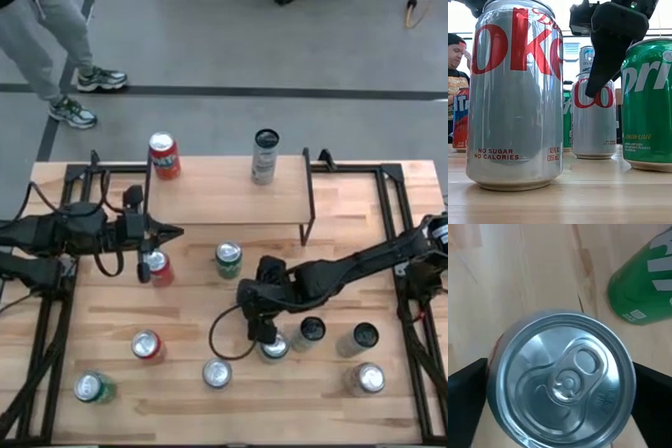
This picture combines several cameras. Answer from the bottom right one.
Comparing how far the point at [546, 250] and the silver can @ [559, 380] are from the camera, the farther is the point at [546, 250].
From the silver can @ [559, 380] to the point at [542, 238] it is 17.9 centimetres.
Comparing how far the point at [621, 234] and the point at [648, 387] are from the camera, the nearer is the point at [648, 387].
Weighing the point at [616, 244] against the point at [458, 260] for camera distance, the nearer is the point at [458, 260].
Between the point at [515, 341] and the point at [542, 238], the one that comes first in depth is the point at [515, 341].
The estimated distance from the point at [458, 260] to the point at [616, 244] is 16.9 centimetres.
